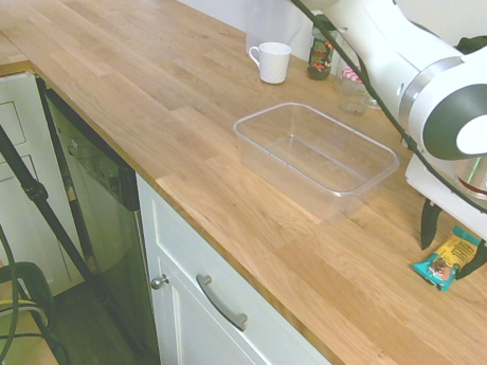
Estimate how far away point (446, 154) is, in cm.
39.6
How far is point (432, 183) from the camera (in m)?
0.56
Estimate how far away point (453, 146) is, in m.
0.39
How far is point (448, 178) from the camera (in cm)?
53.6
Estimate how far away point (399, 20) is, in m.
0.43
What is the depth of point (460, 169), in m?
0.48
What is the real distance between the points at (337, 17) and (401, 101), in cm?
10.6
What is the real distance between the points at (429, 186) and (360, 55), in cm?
22.1
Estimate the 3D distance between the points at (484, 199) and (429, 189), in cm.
8.0
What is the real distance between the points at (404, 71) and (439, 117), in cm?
7.3
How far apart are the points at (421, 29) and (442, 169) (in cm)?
18.5
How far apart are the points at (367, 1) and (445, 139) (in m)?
0.15
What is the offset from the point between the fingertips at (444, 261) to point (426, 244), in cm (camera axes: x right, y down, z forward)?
-2.1, -2.3, 1.7
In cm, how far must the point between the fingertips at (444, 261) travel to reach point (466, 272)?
4.6
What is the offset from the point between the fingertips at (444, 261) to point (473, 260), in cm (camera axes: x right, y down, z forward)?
1.4, -1.4, -6.2
